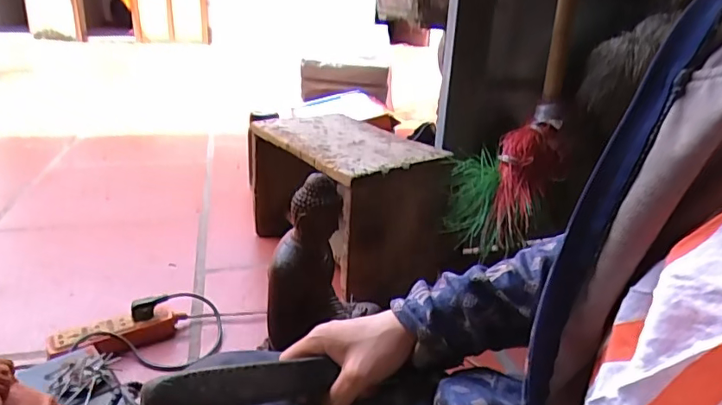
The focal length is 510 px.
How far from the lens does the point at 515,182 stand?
3.093 ft

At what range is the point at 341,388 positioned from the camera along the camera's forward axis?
1.331 ft

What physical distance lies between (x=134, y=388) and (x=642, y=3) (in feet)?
4.105

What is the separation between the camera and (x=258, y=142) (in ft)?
3.495

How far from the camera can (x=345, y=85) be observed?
1.562 m

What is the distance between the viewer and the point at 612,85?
0.965 m

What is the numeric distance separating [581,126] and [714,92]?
2.596 ft

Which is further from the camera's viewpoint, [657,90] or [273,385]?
[273,385]

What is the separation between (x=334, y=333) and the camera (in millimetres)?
430

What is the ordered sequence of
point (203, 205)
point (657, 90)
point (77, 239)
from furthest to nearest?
point (203, 205)
point (77, 239)
point (657, 90)

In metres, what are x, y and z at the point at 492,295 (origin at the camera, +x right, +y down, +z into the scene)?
(0.108, 0.076, 0.420)

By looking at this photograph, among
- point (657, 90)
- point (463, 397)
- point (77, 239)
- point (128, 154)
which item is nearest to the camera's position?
point (657, 90)

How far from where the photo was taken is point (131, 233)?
118.9 cm

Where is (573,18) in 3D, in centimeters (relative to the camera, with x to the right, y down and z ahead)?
(41.8, -36.1, 100.1)

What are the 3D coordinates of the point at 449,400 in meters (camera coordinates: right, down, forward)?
(0.067, 0.149, 0.386)

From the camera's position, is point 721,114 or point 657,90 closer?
point 721,114

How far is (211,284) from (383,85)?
913 millimetres

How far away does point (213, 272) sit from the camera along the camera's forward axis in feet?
3.470

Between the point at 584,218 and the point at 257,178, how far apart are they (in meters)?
0.925

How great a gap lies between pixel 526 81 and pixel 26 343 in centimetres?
106.1

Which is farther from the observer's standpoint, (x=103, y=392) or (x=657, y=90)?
(x=103, y=392)

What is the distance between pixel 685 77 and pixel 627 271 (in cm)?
9.7

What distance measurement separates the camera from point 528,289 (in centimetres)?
42.2
